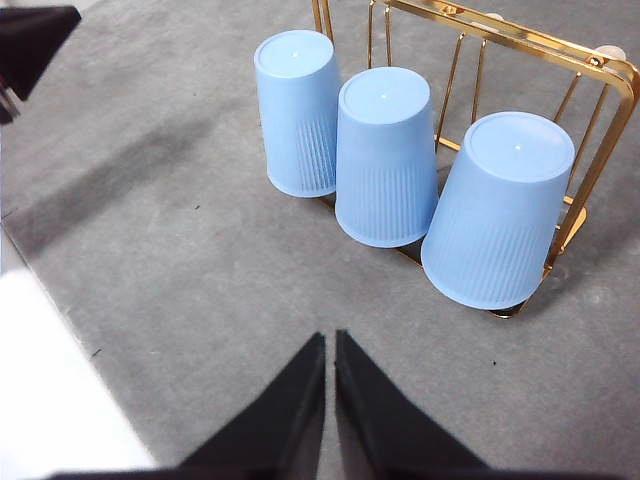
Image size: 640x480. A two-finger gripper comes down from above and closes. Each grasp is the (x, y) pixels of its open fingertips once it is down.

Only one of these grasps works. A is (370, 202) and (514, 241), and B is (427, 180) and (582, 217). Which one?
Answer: B

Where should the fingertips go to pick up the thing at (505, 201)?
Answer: [[428, 184], [581, 211]]

